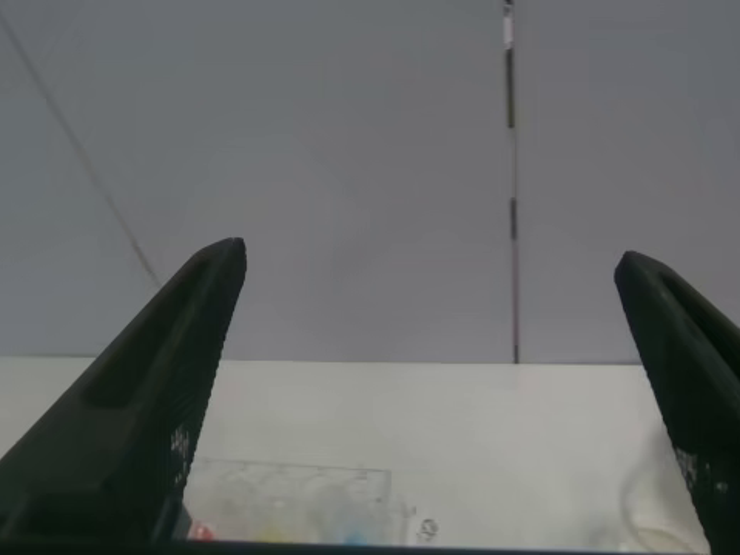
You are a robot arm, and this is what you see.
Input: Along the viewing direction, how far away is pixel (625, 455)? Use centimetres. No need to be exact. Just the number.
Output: 45
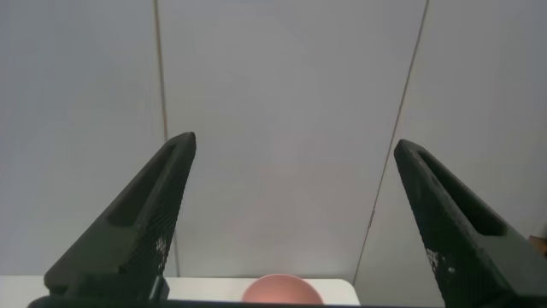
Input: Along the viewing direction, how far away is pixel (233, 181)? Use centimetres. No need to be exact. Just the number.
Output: 51
